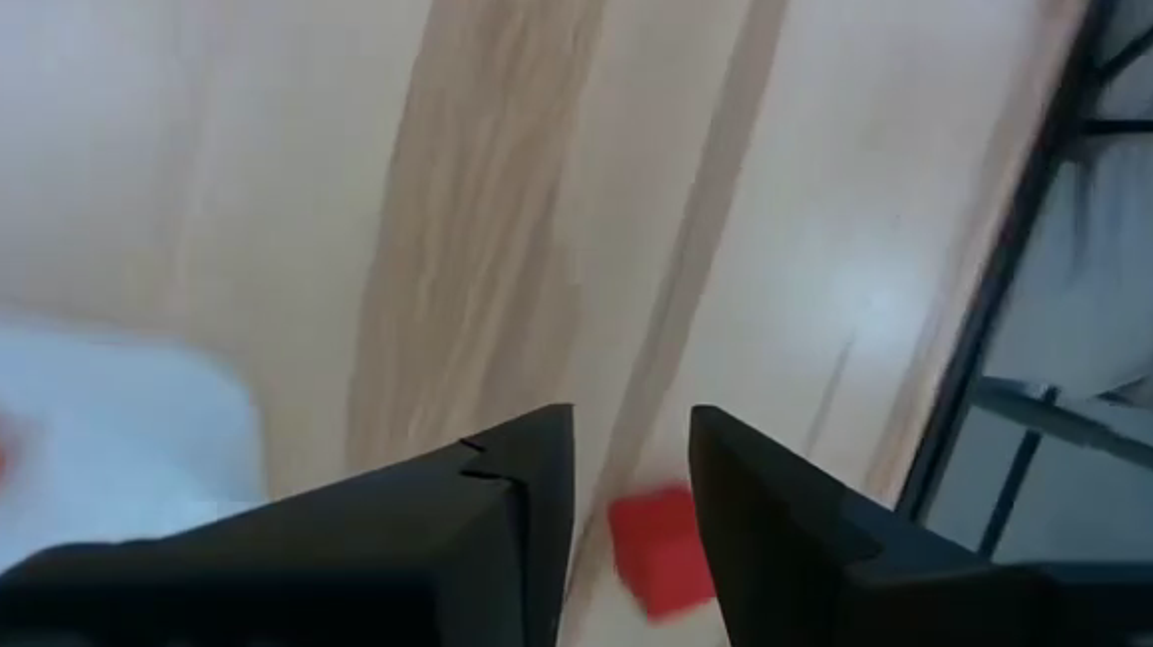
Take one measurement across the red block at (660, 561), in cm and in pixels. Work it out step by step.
Actual span: about 3.9 cm
Edge pixels: (645, 494), (672, 611)
Apparent span = sqrt((672 - 645)^2 + (611 - 494)^2) = 120 px
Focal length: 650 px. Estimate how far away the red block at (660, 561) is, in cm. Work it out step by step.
Distance from the camera = focal length * actual span / apparent span = 650 * 3.9 / 120 = 21.1 cm
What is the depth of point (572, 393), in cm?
21.1
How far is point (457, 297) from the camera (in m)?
0.190
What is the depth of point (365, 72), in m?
0.168
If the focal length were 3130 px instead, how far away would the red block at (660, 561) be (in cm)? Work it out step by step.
Distance from the camera = focal length * actual span / apparent span = 3130 * 3.9 / 120 = 101.7 cm
